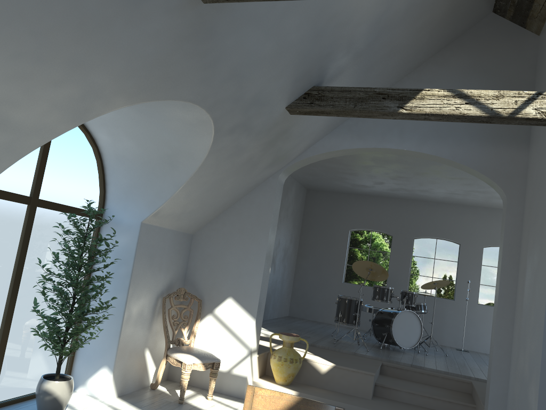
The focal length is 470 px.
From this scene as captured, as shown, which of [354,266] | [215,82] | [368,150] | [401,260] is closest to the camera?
[215,82]

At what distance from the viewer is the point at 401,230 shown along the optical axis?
1030 centimetres

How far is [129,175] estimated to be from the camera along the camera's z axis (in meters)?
4.98

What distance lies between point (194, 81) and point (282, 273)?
22.8 feet

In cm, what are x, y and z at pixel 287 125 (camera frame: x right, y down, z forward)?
(15, -83, 494)

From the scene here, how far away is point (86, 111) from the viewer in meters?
3.15

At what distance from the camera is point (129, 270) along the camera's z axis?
4915mm

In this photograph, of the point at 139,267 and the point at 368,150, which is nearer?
the point at 139,267

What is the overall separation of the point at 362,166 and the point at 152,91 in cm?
525

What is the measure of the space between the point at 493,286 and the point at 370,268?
340 centimetres

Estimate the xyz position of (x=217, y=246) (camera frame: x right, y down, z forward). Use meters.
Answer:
(-0.69, 0.53, 5.94)

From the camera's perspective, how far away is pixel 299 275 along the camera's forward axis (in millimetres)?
10824

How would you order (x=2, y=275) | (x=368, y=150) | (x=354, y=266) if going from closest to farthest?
(x=2, y=275), (x=368, y=150), (x=354, y=266)

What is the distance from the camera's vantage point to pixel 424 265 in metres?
10.1

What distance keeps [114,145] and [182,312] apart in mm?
2116

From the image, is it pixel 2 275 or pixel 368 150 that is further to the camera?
pixel 368 150

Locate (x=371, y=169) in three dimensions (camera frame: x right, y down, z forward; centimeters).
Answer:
(169, -61, 811)

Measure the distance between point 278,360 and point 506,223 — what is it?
9.93 feet

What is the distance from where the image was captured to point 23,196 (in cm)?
414

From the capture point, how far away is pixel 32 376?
4466 millimetres

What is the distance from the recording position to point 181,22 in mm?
2946

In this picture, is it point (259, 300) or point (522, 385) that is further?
point (259, 300)

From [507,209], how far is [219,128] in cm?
314
